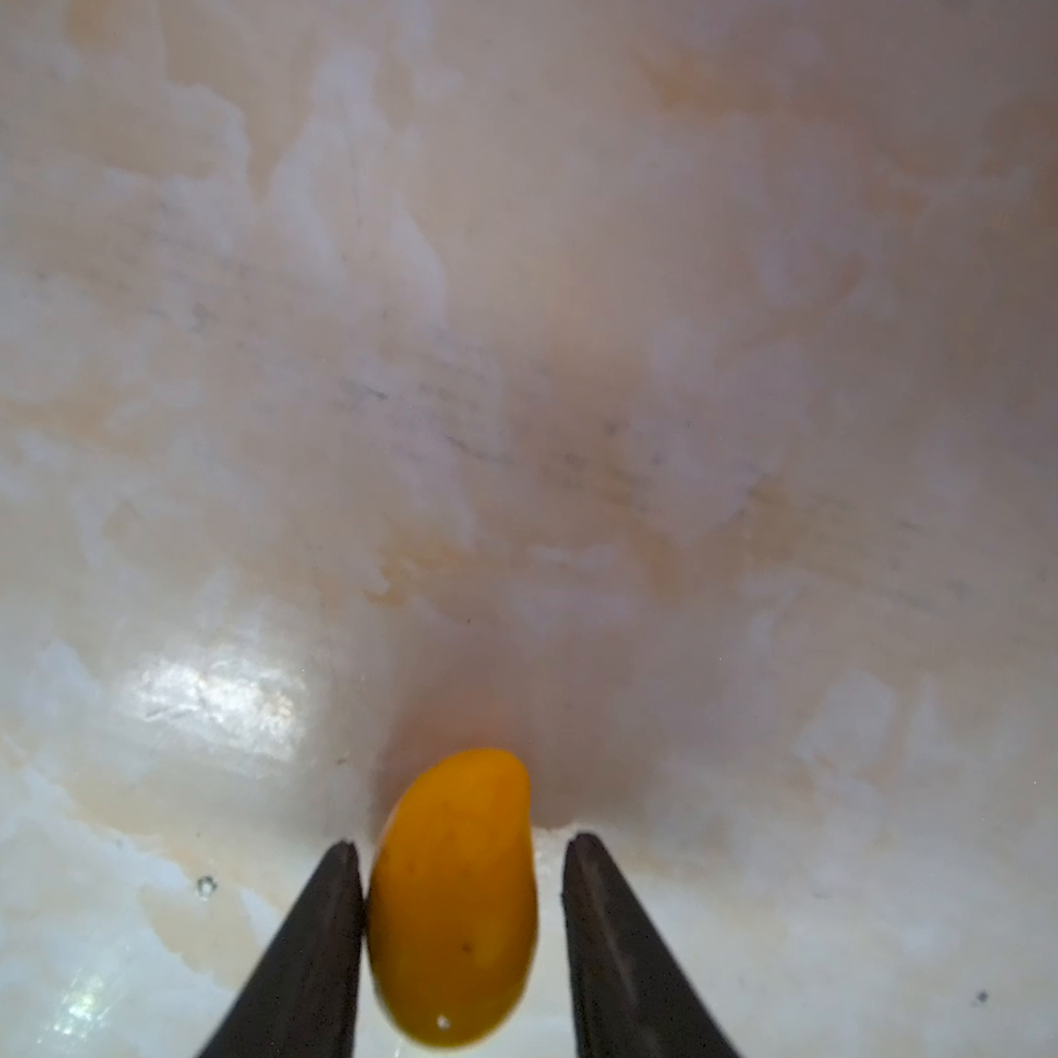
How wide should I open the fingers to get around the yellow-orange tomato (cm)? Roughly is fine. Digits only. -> 2
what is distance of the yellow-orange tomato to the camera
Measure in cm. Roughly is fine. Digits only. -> 8
